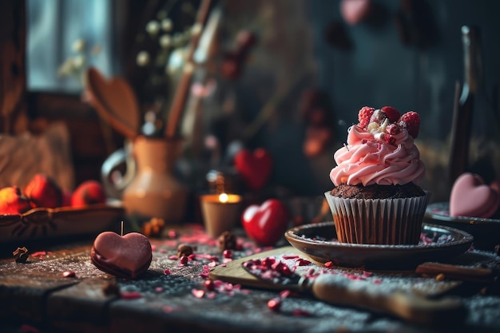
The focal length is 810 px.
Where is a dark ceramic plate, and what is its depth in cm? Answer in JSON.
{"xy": [378, 254], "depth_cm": 57.3}
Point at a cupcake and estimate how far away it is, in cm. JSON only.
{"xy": [379, 180], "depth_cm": 62.3}
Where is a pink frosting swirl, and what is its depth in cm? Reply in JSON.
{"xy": [377, 160], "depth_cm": 62.6}
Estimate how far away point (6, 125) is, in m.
0.854
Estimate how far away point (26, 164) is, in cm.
85.3
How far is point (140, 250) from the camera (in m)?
0.603
